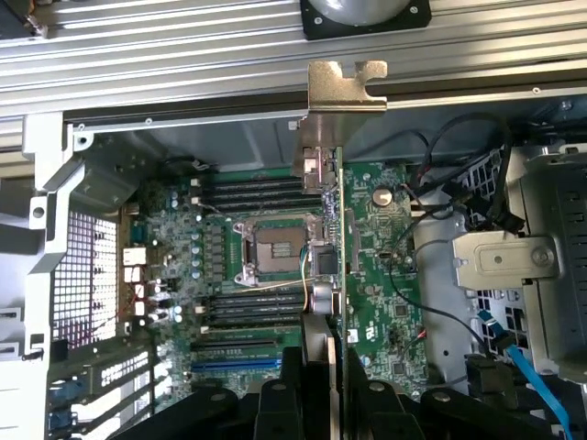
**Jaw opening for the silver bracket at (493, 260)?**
about 4.6 centimeters

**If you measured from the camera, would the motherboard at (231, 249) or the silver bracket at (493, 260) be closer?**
the silver bracket

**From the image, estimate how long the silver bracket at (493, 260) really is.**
about 8.3 centimeters

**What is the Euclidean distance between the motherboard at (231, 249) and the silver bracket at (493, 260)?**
about 25.3 centimeters

